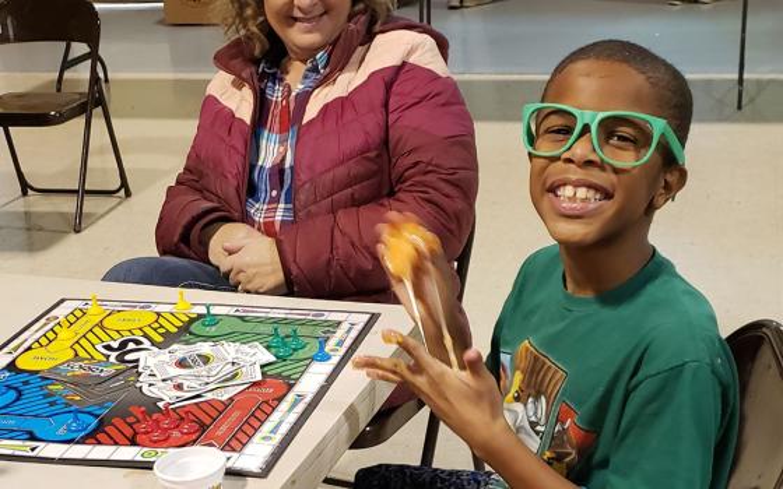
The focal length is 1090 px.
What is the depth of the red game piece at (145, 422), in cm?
132.5
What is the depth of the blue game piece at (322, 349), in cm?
150.4
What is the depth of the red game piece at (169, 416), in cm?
133.5
